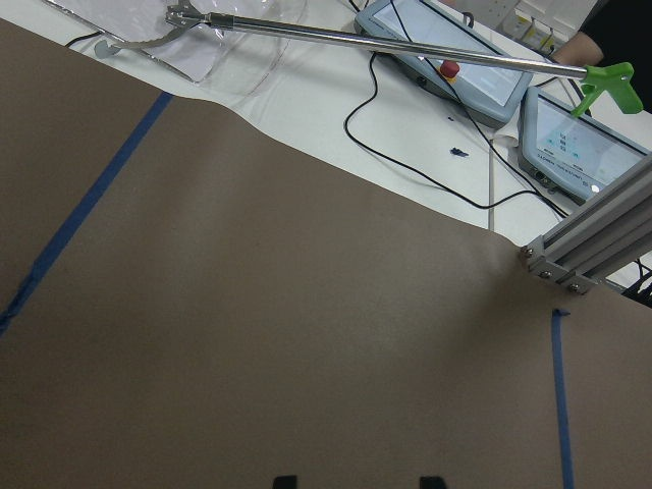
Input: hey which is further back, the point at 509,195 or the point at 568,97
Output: The point at 568,97 is the farther one.
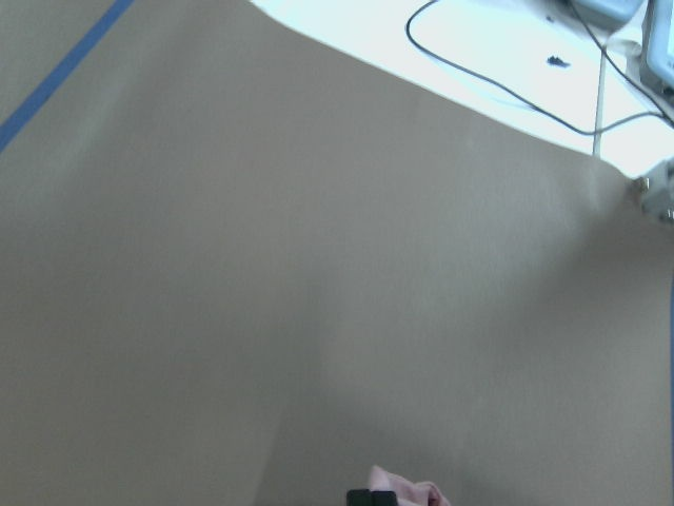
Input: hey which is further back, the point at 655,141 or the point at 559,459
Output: The point at 655,141 is the farther one.
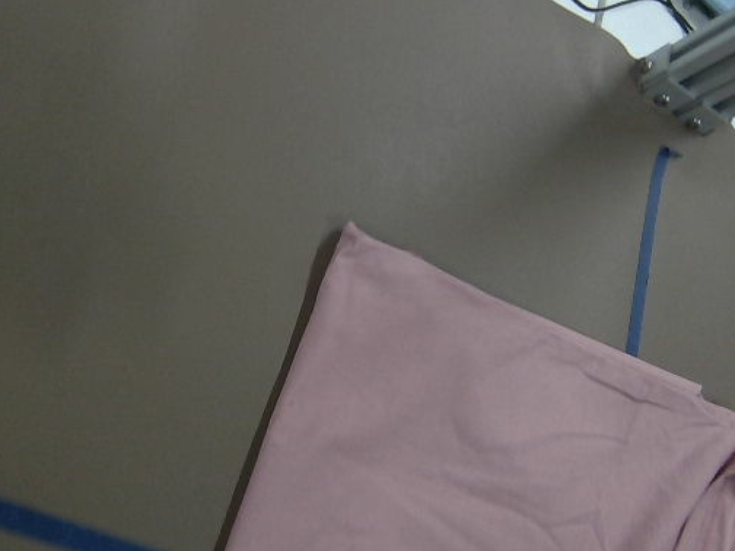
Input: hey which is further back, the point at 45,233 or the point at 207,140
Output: The point at 207,140 is the farther one.
